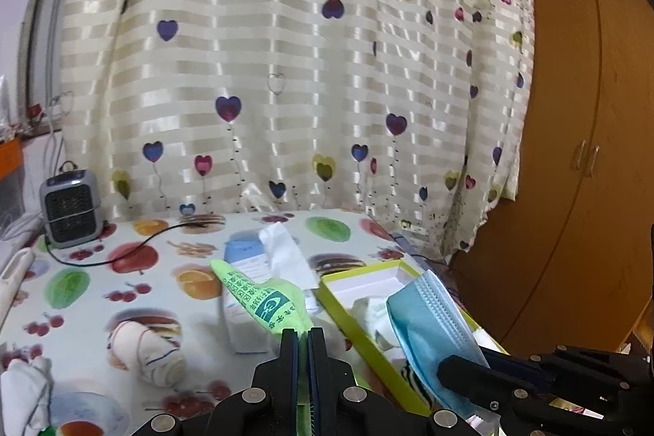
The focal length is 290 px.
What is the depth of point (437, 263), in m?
0.901
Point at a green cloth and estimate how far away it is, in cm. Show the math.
Pixel: (267, 300)
Opposite edges: (245, 311), (277, 278)
Apparent size = sqrt((277 - 245)^2 + (311 - 278)^2) = 46 px
Actual size: about 2.2 cm
Depth = focal length * actual size / apparent size = 290 * 2.2 / 46 = 13.9 cm
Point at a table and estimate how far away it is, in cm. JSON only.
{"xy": [78, 281], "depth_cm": 35.2}
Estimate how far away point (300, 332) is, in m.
0.125
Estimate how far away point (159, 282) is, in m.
0.381
